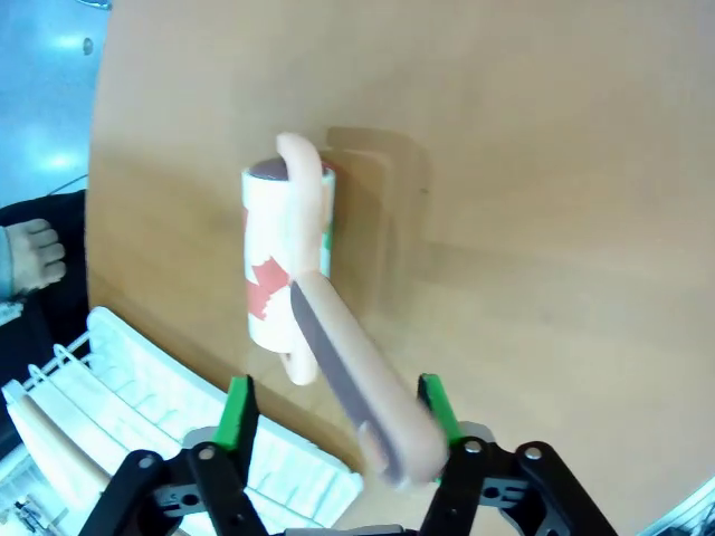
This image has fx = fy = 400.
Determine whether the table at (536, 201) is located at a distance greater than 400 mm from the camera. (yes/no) No
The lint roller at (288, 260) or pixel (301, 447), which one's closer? The lint roller at (288, 260)
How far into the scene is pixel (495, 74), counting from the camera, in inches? 6.4 in
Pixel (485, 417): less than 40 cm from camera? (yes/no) Yes
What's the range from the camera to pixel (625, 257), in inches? 7.0 in
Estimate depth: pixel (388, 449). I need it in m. 0.110 m
